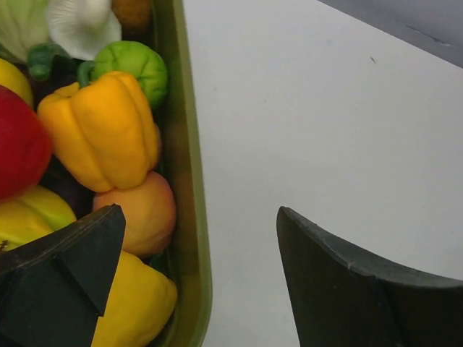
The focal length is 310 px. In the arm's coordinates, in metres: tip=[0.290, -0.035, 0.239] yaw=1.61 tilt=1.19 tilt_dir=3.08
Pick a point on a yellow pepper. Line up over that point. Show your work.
Yellow pepper: at (102, 126)
Where the gripper would land: (170, 235)
Offset right in the image ≈ -0.054 m
Offset up in the image ≈ 0.060 m
Image right, in the arm's axes = (cos(yaw), sin(yaw)) = (cos(1.61), sin(1.61)) = (-0.039, 0.999)
Image up, in the arm's axes = (-sin(yaw), cos(yaw)) = (-0.999, -0.039)
Move = offset right × image right + offset up × image up = -0.054 × (-0.039, 0.999) + 0.060 × (-0.999, -0.039) = (-0.058, -0.056) m
Goal = tip + move = (0.290, -0.035) + (-0.058, -0.056) = (0.232, -0.091) m
Distance to move = √((-0.058)² + (-0.056)²) = 0.081 m
Lined up before moving (within 0.02 m)? 0.081 ≥ 0.02, so no
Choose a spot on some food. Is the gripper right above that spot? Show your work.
Food: at (6, 144)
Where the gripper would land: (170, 235)
Offset right in the image ≈ -0.097 m
Offset up in the image ≈ 0.035 m
Image right, in the arm's axes = (cos(yaw), sin(yaw)) = (cos(1.61), sin(1.61)) = (-0.039, 0.999)
Image up, in the arm's axes = (-sin(yaw), cos(yaw)) = (-0.999, -0.039)
Move = offset right × image right + offset up × image up = -0.097 × (-0.039, 0.999) + 0.035 × (-0.999, -0.039) = (-0.031, -0.098) m
Goal = tip + move = (0.290, -0.035) + (-0.031, -0.098) = (0.259, -0.133) m
Distance to move = √((-0.031)² + (-0.098)²) = 0.103 m
Lined up (within 0.02 m)? 0.103 ≥ 0.02, so no
